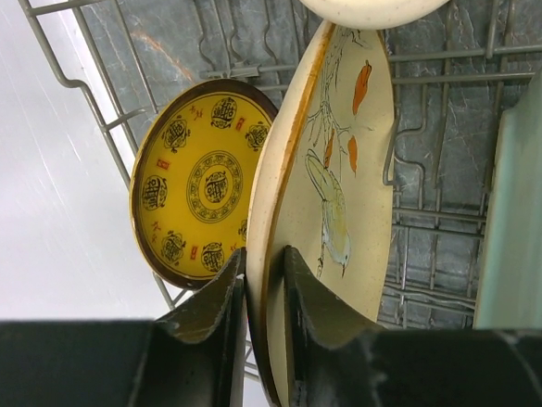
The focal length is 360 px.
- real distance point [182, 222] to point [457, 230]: 20.7 centimetres
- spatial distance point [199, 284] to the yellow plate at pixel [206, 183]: 7.4 centimetres
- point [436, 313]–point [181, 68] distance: 31.9 centimetres
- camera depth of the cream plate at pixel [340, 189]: 20.7 centimetres
